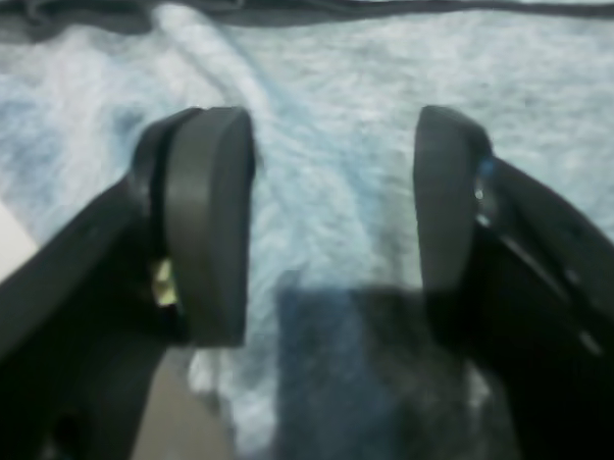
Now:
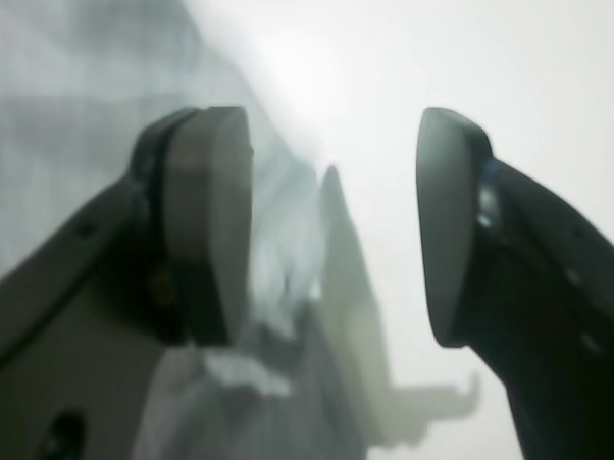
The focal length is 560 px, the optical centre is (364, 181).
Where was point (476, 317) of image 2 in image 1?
on the gripper
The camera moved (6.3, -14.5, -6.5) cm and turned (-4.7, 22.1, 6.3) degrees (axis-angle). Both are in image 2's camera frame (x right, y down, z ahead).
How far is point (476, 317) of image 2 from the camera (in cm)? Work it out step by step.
Same point in image 1: it moves with the camera, so can't triangulate
Depth by eye ≈ 9.1 cm
